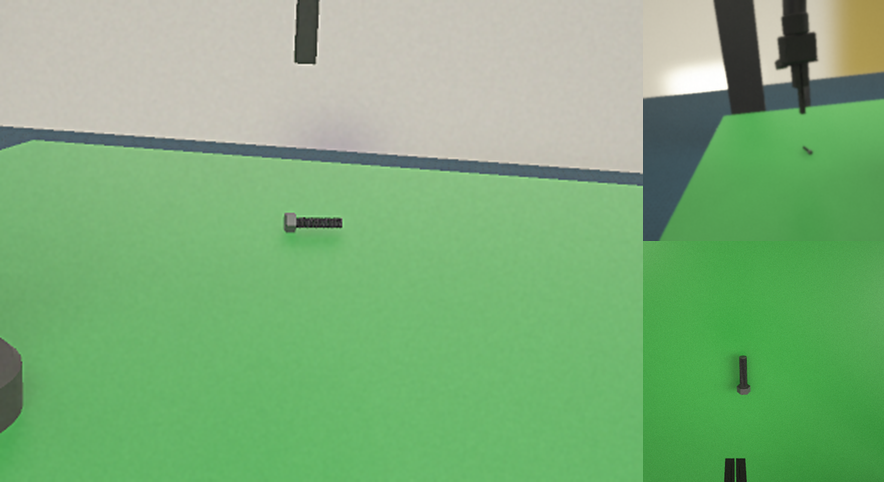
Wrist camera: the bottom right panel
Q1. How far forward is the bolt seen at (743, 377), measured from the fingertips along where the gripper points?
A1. 4.1 in.

